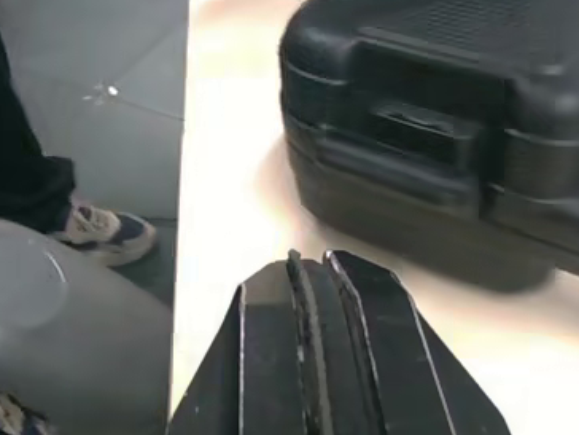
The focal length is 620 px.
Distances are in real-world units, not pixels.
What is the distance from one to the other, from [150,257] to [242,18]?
777 millimetres

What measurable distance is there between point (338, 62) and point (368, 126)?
0.016 m

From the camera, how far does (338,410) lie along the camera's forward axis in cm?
6.2

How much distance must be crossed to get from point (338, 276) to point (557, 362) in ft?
0.268

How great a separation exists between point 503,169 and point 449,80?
0.071 feet

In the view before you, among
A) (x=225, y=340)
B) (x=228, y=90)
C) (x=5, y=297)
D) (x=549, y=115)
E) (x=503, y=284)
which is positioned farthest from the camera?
(x=5, y=297)

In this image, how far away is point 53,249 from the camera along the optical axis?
0.352 metres

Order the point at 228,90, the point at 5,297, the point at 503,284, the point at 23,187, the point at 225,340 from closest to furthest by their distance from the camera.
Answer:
1. the point at 225,340
2. the point at 503,284
3. the point at 228,90
4. the point at 5,297
5. the point at 23,187

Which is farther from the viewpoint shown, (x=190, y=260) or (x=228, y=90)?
(x=228, y=90)

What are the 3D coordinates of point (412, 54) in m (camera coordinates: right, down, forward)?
(0.025, -0.033, 0.127)

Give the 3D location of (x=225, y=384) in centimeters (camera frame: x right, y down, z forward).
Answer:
(-0.7, 1.7, 6.5)

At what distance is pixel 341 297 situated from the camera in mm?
76

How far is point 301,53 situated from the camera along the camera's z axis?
0.136 m

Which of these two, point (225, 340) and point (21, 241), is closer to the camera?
point (225, 340)

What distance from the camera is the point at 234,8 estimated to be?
25.5cm

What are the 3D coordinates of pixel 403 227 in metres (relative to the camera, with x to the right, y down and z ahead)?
(0.028, 0.002, 0.154)

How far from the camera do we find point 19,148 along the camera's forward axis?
856 millimetres

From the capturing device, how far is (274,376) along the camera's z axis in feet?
0.213

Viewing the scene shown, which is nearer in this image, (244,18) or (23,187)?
(244,18)

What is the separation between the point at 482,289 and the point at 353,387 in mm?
97

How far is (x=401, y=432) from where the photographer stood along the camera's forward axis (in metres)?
0.060

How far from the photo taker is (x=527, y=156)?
0.410 feet

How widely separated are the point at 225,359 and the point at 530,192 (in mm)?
87
